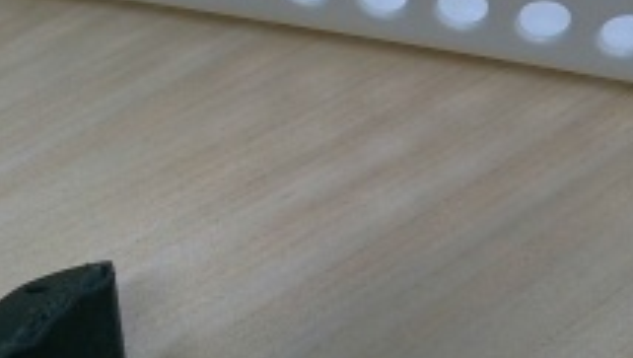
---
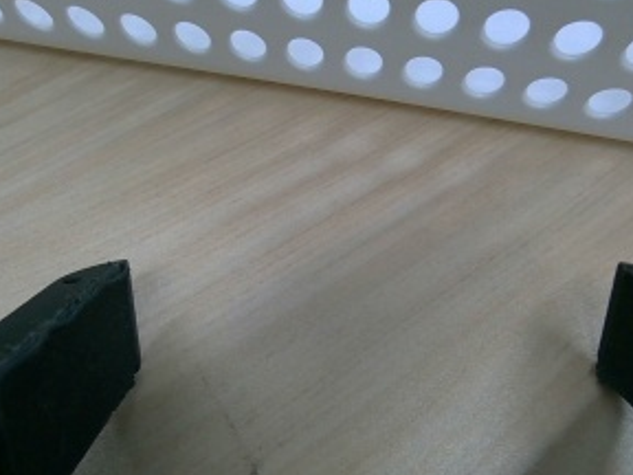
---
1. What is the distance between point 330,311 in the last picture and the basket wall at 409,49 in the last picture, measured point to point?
~6.0 cm
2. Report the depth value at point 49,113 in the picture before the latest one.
~12.7 cm
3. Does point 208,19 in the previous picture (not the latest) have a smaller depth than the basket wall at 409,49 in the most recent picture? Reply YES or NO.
NO
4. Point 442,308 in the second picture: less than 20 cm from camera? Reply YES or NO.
YES
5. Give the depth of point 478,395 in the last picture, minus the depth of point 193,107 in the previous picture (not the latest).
-3.2 cm
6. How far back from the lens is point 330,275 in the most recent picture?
~10.6 cm
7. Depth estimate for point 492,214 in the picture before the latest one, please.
~10.9 cm
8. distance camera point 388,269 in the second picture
~10.6 cm
